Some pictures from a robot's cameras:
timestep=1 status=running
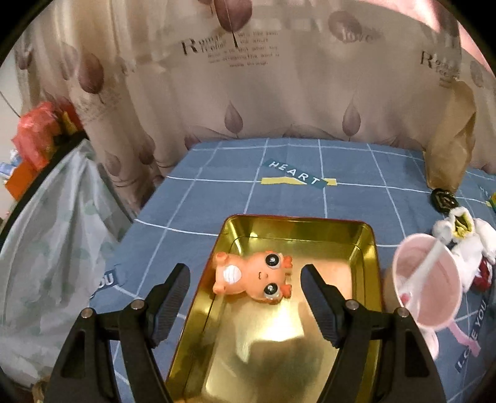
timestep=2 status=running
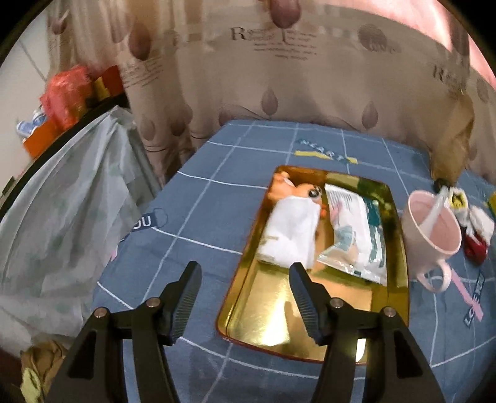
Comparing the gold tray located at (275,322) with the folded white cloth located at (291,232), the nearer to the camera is the gold tray.
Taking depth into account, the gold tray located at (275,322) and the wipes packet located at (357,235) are 127mm apart.
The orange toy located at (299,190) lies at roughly 236mm from the camera.
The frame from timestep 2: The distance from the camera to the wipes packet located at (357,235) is 181mm.
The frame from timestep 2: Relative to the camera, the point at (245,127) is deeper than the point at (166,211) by 185mm.
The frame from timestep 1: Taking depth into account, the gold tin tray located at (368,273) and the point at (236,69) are 425mm apart.
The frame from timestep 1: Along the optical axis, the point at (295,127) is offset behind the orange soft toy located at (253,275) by 226mm.
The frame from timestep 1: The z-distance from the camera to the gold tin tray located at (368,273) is 167mm.
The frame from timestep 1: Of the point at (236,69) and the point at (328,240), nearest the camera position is the point at (328,240).
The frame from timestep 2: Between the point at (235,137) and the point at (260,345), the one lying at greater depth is the point at (235,137).
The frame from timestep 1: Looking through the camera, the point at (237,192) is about 332mm away.
